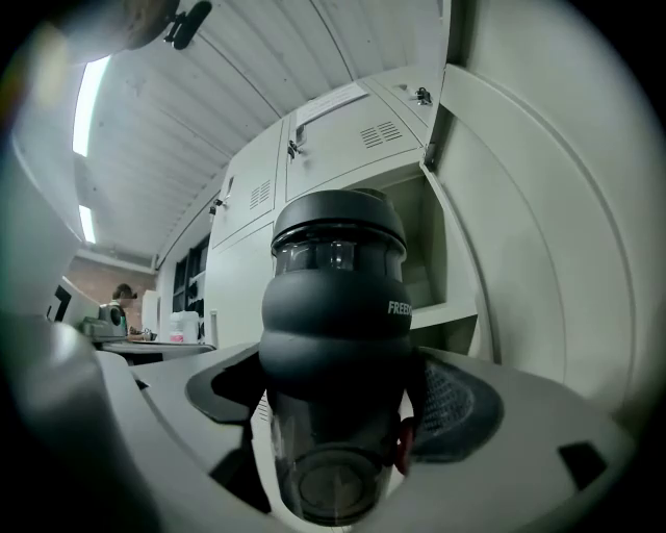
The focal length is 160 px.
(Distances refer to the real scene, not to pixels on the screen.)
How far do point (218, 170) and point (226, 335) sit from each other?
7.405 ft

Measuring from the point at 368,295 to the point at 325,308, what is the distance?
23 mm

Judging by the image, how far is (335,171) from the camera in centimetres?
26.0

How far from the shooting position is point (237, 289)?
1.001 ft

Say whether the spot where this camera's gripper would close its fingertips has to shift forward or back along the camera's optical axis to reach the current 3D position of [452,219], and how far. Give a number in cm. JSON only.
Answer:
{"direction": "forward", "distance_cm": 6.2}

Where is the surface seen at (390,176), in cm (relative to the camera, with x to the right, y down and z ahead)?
(8.8, -14.6, 22.4)

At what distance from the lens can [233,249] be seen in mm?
344

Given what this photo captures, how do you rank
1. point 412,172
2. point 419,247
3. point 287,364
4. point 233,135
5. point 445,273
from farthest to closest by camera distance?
point 233,135, point 419,247, point 445,273, point 412,172, point 287,364

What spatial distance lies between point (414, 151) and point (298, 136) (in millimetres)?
318

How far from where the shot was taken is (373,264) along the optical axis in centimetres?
8.8

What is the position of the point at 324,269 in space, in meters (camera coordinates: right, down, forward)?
(-0.006, 0.001, 0.085)

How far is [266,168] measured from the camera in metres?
0.369

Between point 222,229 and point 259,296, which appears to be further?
point 222,229

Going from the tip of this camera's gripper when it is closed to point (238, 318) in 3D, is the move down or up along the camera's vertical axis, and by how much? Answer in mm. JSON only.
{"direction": "down", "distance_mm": 51}

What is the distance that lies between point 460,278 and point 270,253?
344 millimetres

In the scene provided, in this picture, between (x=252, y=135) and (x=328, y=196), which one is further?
(x=252, y=135)

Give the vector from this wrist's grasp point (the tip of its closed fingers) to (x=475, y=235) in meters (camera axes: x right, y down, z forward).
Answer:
(0.168, -0.090, 0.039)

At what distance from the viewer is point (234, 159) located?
0.523 meters

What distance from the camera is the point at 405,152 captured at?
8.28 inches

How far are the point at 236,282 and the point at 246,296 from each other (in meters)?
0.050

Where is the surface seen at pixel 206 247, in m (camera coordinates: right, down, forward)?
(-2.436, -0.389, 2.479)

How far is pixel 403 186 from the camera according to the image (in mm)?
287

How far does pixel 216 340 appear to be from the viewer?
31.6cm

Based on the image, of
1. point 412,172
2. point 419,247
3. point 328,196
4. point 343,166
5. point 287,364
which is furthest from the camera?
point 419,247

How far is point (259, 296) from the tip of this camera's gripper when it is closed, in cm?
21.2

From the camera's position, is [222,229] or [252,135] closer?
[222,229]

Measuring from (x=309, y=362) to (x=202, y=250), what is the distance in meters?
3.643
